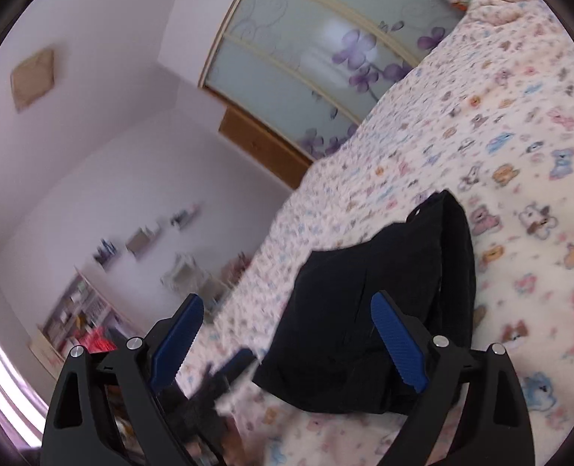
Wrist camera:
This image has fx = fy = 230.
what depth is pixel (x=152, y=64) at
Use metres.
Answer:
It's roughly 2.104 m from the lens.
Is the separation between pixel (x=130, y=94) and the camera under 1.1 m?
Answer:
No.
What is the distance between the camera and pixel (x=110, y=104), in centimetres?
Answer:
I'd say 201.3 cm.
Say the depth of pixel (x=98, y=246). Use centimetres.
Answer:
Approximately 196.5 cm.
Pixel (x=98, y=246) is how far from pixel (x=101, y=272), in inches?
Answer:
I get 11.9 in.
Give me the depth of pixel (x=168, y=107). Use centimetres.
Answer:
Maybe 313.9 cm.
